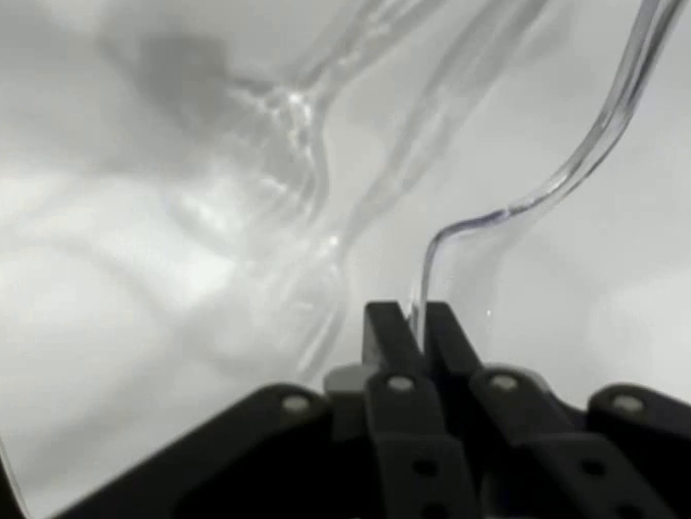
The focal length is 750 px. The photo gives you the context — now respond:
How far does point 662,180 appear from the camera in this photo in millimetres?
323

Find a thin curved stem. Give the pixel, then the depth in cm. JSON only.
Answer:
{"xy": [623, 105], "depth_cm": 30.5}

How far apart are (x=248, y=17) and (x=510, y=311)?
0.17 metres

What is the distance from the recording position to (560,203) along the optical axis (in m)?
0.31

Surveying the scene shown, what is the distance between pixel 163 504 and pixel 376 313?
77 mm

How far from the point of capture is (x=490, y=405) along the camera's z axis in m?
0.12

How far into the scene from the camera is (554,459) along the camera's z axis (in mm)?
102

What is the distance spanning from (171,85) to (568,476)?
0.19 meters

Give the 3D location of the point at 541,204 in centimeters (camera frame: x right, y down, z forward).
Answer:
(7.7, -2.2, 31.1)

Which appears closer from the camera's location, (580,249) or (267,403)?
(267,403)

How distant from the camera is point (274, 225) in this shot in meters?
0.28

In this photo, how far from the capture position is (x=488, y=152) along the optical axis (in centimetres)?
29.5

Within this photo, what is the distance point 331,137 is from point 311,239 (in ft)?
0.13

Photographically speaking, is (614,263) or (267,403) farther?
(614,263)

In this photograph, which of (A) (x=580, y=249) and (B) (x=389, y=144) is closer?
(B) (x=389, y=144)

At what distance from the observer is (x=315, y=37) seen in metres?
0.26

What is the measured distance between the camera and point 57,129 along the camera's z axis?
0.24m

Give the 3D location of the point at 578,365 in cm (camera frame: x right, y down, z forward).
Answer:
(10.4, 4.8, 35.0)
